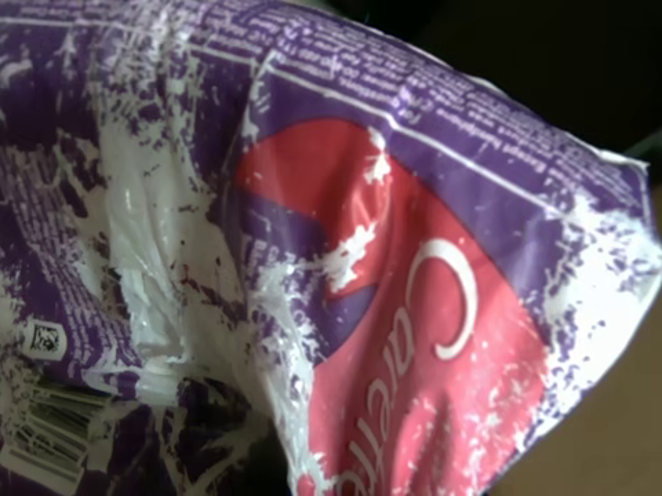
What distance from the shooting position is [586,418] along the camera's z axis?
821 mm

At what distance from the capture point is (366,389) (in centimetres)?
6.0

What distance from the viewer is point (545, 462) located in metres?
0.854

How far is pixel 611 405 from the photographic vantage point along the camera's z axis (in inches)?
31.43

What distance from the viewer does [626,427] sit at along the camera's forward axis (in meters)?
0.773

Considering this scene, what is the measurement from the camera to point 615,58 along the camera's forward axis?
0.688 meters

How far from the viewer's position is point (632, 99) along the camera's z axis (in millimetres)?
762
